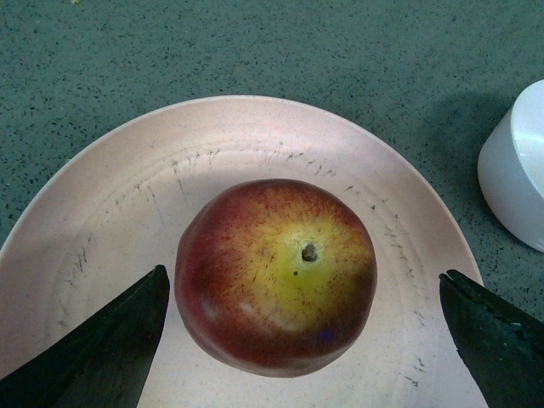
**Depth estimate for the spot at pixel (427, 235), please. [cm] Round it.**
19 cm

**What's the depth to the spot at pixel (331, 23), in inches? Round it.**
11 in

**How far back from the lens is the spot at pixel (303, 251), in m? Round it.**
0.11 m

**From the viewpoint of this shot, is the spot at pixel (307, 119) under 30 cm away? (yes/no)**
yes

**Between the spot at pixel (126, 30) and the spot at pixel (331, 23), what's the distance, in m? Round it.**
0.16 m

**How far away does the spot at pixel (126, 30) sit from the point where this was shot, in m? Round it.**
0.24 m

